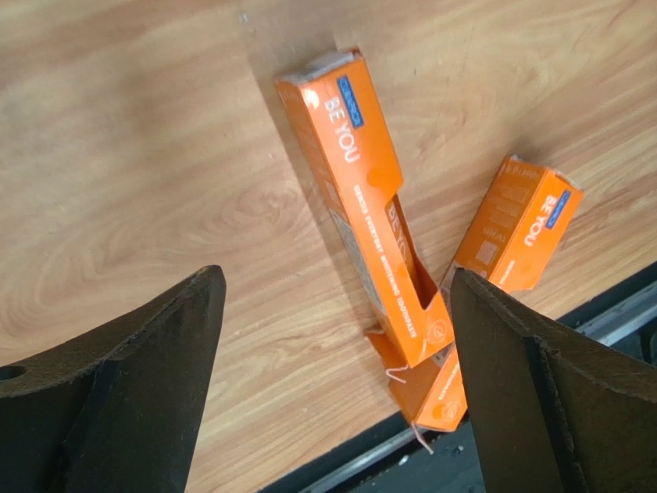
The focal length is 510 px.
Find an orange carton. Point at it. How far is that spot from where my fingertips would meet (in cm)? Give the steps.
Where the fingertips would meet: pixel (337, 281), depth ≈ 14.9 cm
Orange carton: pixel (532, 200), depth ≈ 26.7 cm
Ahead = object depth − fingertip depth = 26.7 − 14.9 = 11.8 cm
Right of the fingertips ≈ 10.2 cm
Down from the fingertips ≈ -2.7 cm
Distance = √(ahead² + right² + down²) = √(11.8² + 10.2² + (-2.7)²) = 15.8 cm
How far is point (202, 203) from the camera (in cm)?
24.4
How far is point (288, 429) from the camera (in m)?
0.302
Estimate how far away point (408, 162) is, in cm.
27.6
